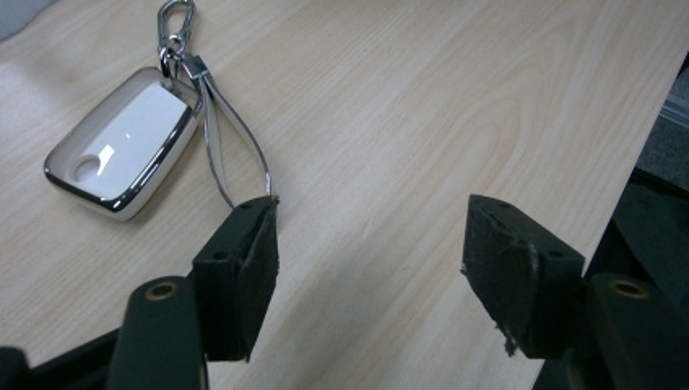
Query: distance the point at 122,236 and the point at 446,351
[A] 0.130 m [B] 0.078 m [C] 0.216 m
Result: A
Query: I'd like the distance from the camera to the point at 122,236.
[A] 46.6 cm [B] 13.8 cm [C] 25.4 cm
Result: B
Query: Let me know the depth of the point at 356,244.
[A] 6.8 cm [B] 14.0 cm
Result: B
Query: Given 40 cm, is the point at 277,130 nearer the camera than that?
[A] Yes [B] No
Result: A
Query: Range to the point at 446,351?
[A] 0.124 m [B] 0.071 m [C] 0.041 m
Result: A
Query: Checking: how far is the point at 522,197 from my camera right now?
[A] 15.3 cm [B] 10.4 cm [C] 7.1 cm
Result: A
